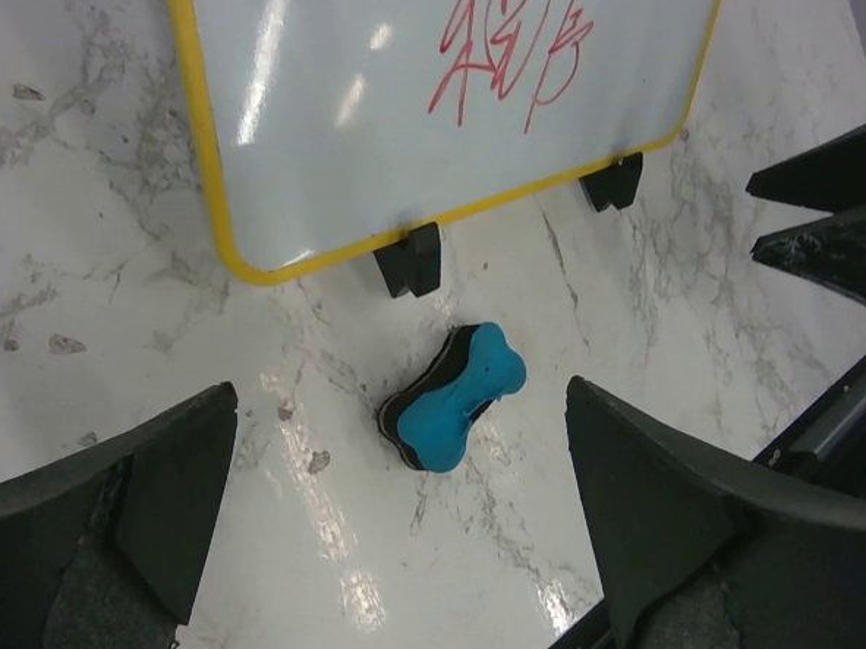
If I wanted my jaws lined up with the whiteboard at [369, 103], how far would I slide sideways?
left 1 centimetre
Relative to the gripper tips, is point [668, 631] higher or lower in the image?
lower
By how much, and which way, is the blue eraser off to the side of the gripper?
right 1 centimetre
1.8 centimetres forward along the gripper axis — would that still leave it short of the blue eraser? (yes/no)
yes
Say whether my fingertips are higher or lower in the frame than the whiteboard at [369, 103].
lower
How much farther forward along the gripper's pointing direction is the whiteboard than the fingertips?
about 11 centimetres
